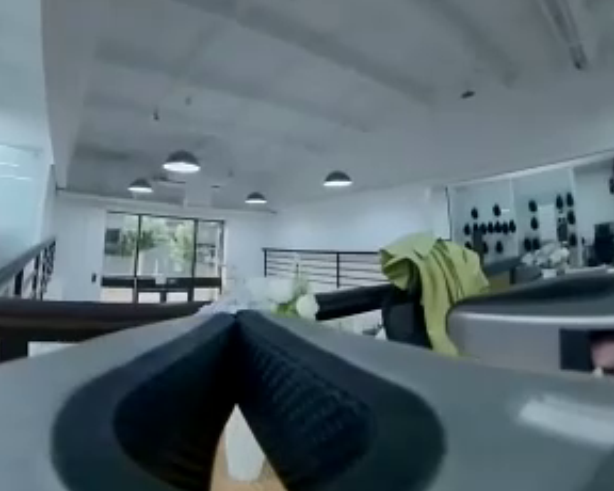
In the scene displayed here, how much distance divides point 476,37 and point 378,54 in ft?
4.44

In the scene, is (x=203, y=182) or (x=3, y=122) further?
(x=203, y=182)

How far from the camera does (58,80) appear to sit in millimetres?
1547

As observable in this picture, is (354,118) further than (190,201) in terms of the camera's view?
No

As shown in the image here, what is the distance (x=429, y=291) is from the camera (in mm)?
1068

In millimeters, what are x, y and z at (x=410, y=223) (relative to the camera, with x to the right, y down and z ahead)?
(2185, -418, 6899)

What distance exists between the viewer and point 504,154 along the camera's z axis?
210.88 inches

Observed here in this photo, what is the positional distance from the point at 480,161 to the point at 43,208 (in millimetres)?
7388

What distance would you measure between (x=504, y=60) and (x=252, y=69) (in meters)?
3.84

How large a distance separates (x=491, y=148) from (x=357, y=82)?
2809mm

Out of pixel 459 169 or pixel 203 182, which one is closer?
pixel 459 169

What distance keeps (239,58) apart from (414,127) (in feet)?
13.38

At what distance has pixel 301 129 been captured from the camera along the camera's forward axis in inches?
235.60

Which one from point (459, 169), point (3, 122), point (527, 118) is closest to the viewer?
point (3, 122)

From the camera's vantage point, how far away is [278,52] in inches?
143.43

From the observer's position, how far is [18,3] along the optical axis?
197.8 centimetres

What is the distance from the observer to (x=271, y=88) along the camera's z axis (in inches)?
177.68

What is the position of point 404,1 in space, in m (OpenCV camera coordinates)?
(1.187, -2.526, 2.833)

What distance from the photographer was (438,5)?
2926 mm

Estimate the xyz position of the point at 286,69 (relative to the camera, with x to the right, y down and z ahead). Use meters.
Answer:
(-0.214, -2.446, 4.055)

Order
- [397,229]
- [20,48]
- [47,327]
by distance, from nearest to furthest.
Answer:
[47,327] → [20,48] → [397,229]

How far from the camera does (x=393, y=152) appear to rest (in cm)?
671.2

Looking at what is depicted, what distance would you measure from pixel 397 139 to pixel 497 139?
2028 millimetres
